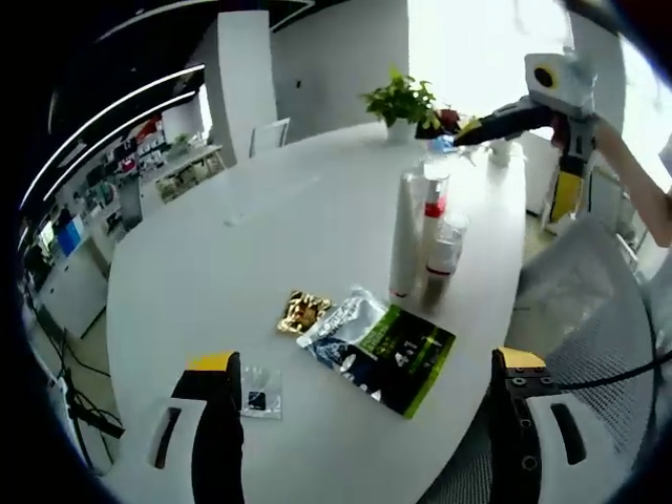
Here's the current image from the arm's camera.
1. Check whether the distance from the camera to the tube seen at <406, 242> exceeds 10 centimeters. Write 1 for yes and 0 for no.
1
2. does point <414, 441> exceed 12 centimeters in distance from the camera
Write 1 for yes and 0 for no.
1
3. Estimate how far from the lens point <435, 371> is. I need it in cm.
About 21.6 centimeters.
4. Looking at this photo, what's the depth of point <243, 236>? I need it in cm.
About 43.3 centimeters.
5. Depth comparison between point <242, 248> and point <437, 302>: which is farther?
Point <242, 248>.
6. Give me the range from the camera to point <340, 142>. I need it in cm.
About 101.0 centimeters.
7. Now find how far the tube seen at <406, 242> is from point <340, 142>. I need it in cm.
About 99.3 centimeters.
